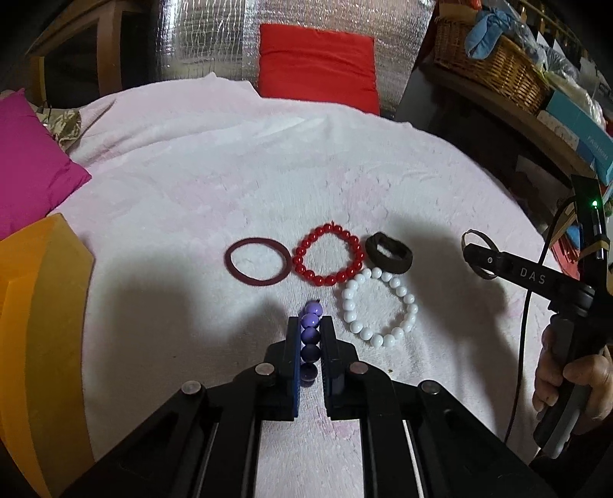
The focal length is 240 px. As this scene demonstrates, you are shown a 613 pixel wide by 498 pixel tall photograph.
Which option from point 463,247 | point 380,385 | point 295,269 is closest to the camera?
point 380,385

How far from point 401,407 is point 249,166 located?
0.946ft

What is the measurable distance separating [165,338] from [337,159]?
0.30 m

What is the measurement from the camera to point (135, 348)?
127mm

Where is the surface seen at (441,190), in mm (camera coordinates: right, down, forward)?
(217, -116, 321)

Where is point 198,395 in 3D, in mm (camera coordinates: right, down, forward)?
(-35, 43, 62)

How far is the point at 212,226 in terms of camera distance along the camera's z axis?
0.20 metres

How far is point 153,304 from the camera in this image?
150mm

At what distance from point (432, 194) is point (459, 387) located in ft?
0.89

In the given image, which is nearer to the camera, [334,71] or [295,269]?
[295,269]

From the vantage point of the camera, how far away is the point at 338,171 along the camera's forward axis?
290mm

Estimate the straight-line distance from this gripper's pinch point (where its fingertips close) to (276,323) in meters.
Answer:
0.04

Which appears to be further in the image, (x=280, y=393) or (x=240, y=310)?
(x=240, y=310)

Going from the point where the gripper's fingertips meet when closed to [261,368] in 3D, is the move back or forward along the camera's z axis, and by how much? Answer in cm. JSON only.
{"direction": "back", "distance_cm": 5.2}

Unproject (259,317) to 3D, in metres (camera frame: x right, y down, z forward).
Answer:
(-0.033, 0.039, 0.163)

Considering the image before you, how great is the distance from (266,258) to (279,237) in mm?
26

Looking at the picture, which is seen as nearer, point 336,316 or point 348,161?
point 336,316

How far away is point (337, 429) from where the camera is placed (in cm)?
12.2

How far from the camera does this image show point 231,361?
14.0cm

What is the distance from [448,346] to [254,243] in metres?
0.19

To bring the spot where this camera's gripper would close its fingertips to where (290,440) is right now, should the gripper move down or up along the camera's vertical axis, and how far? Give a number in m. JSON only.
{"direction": "down", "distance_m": 0.073}

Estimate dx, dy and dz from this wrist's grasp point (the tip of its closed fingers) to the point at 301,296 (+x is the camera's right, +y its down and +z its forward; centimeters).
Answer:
(-0.3, -0.9, 4.9)

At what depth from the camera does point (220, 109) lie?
36.0 centimetres

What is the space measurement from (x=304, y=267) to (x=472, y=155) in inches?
44.01

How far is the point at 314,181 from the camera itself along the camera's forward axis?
0.875 feet

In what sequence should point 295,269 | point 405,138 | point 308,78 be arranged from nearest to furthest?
point 295,269
point 405,138
point 308,78

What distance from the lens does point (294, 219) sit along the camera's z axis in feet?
0.74
